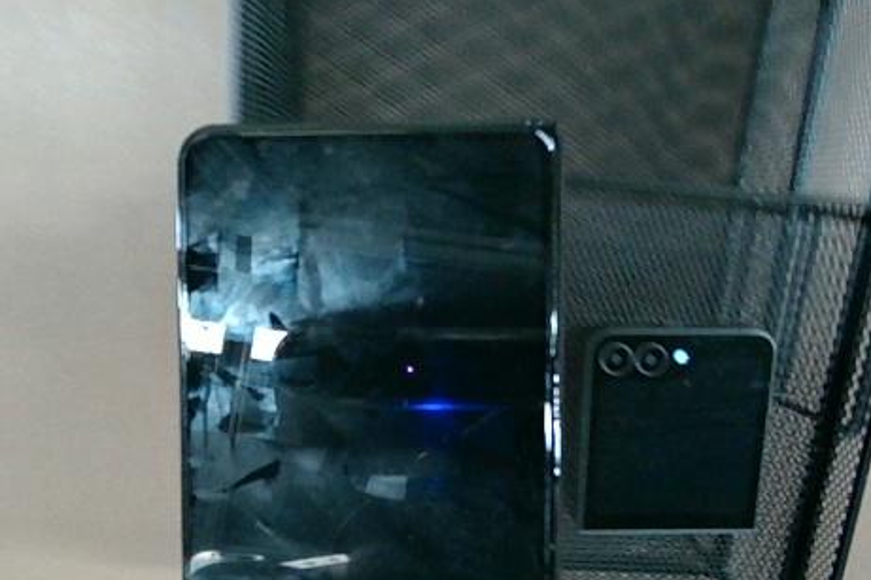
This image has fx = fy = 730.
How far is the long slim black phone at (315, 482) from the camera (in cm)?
14.0
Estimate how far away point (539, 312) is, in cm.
13.6
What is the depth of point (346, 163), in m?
0.137
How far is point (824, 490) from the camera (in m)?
0.303
